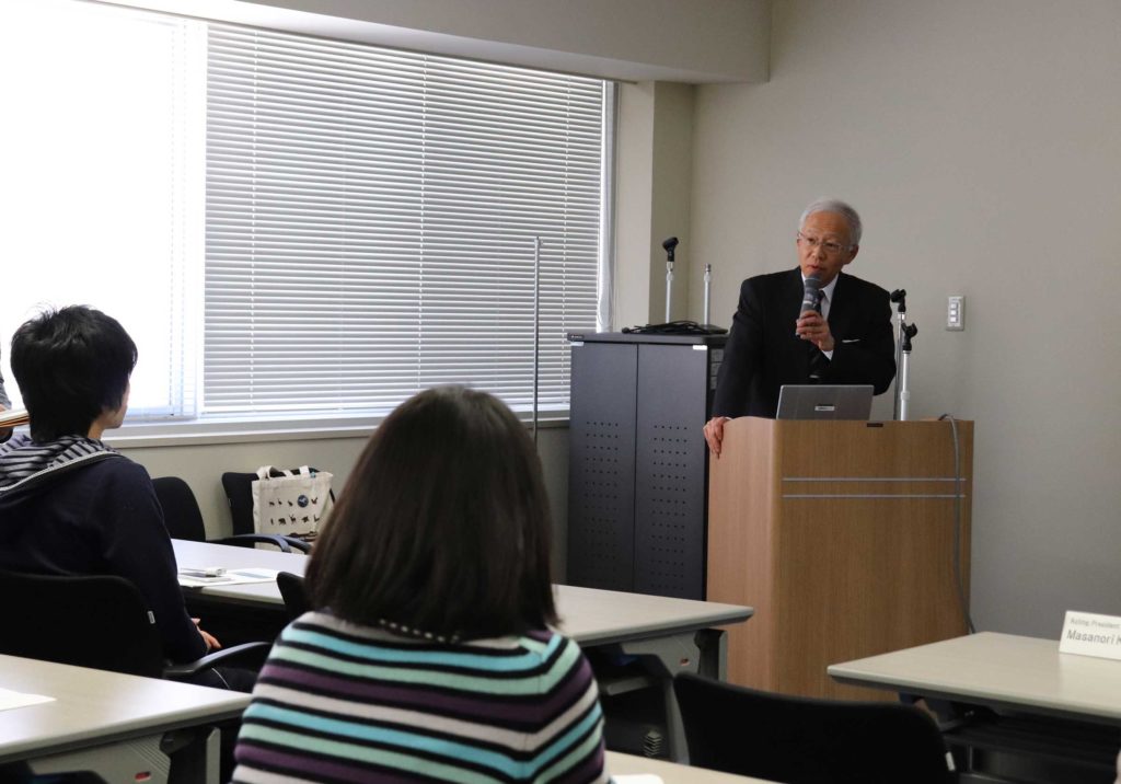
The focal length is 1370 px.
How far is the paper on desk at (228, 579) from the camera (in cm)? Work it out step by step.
Endpoints: (178, 577), (276, 577)
True size ≈ 25.5 cm
Size in pixels = 276 - 178 = 98 px
Depth = focal length * true size / size in pixels = 1370 * 25.5 / 98 = 356.5 cm
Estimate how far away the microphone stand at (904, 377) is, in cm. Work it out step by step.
Endpoints: (909, 323), (901, 421)
True size ≈ 40.1 cm
Size in pixels = sqrt((909 - 901)^2 + (421 - 323)^2) = 98 px
Depth = focal length * true size / size in pixels = 1370 * 40.1 / 98 = 560.6 cm
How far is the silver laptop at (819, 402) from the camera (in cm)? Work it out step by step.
Endpoints: (778, 401), (872, 403)
True size ≈ 30.5 cm
Size in pixels = sqrt((872 - 778)^2 + (403 - 401)^2) = 94 px
Depth = focal length * true size / size in pixels = 1370 * 30.5 / 94 = 444.5 cm
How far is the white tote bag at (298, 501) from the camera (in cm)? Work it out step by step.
Endpoints: (252, 498), (335, 498)
True size ≈ 33.5 cm
Size in pixels = 335 - 252 = 83 px
Depth = focal length * true size / size in pixels = 1370 * 33.5 / 83 = 553.0 cm
